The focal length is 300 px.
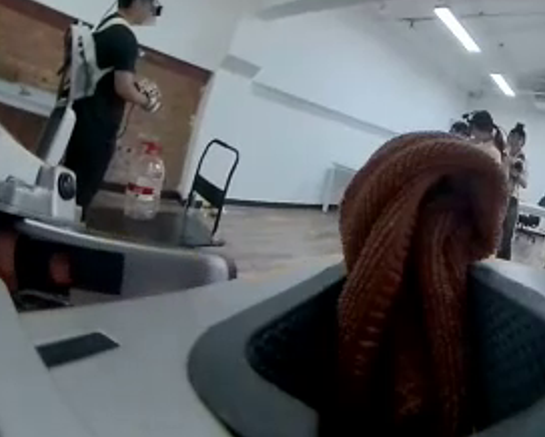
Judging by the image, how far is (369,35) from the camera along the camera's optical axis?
395.6 cm

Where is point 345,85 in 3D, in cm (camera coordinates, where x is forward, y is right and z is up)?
(413.7, 97.9, 191.7)

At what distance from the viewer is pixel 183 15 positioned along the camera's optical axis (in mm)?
2931

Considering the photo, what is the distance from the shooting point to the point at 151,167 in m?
3.34

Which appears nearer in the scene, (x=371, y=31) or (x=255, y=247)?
(x=255, y=247)

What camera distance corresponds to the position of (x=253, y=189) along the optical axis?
4178 millimetres

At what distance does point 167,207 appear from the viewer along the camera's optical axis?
342.9 cm

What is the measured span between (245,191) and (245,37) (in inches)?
74.15

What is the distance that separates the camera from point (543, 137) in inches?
154.32

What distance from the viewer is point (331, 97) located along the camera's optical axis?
4117mm

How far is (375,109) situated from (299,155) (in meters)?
1.54

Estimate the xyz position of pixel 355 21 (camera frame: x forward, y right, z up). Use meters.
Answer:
(3.761, 1.036, 2.853)

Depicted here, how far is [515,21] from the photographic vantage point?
8.108 feet

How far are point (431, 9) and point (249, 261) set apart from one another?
12.178 ft

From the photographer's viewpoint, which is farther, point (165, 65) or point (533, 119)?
point (533, 119)

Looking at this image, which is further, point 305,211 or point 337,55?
point 305,211

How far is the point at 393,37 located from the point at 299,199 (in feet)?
10.16
